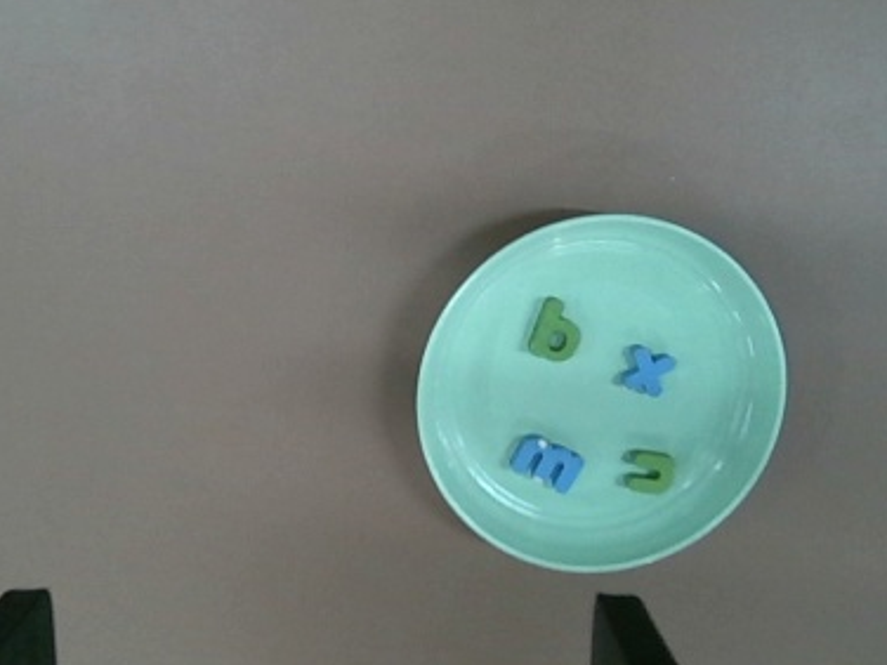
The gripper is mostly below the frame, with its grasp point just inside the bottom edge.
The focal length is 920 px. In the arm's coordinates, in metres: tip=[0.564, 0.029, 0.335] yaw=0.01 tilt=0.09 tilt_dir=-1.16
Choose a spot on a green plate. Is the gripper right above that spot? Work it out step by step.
Green plate: pixel (586, 472)
Going straight down, the gripper lands at: (340, 308)
Error right in the picture ≈ 0.137 m
Error up in the picture ≈ -0.097 m
Picture right, in the arm's axes = (cos(yaw), sin(yaw)) = (cos(0.01), sin(0.01)) = (1.000, 0.010)
Picture up, in the arm's axes = (-sin(yaw), cos(yaw)) = (-0.010, 1.000)
Move = error right * picture right + error up * picture up = 0.137 * (1.000, 0.010) + (-0.097) * (-0.010, 1.000) = (0.138, -0.096) m
New position = tip + move = (0.564, 0.029) + (0.138, -0.096) = (0.702, -0.067) m
Length of the move = sqrt(0.138^2 + (-0.096)^2) = 0.168 m
Lined up (within 0.02 m)? 0.168 >= 0.02, so no
